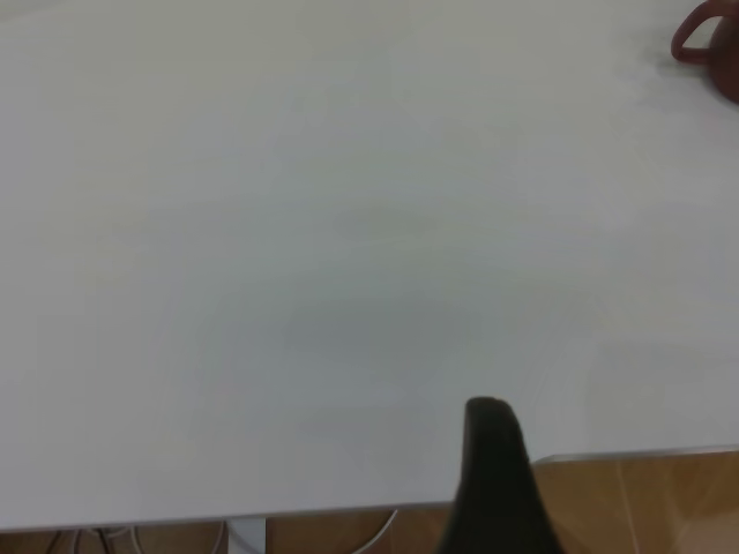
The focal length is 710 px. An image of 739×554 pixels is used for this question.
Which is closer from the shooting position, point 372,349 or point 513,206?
point 372,349

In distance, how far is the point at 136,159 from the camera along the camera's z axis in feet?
1.871

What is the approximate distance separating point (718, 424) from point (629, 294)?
0.341ft

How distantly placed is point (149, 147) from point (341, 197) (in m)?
0.163

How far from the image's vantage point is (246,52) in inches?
24.28

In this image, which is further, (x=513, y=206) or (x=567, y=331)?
(x=513, y=206)

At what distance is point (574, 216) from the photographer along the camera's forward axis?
54.2 centimetres

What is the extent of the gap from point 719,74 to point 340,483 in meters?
0.439

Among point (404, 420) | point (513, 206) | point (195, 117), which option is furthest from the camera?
point (195, 117)

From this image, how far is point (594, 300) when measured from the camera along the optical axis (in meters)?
0.512

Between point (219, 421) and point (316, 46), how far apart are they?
1.101 feet

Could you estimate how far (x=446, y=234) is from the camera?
537 mm

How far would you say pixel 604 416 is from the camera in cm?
47.6

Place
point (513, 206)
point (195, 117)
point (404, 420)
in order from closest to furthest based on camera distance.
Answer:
point (404, 420)
point (513, 206)
point (195, 117)

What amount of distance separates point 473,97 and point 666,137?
0.157 meters

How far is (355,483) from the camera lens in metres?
0.460

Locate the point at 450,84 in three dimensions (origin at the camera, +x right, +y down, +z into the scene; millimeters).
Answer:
(62, -170, 598)

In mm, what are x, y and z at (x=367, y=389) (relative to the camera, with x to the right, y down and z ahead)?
(-7, 72, 486)

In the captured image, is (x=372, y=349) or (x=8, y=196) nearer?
(x=372, y=349)

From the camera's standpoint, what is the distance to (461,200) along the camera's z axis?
550mm

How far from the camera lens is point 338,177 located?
1.839ft

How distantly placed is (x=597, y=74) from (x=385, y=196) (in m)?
0.215

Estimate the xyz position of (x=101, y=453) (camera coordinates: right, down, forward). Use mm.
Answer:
(-182, 111, 471)
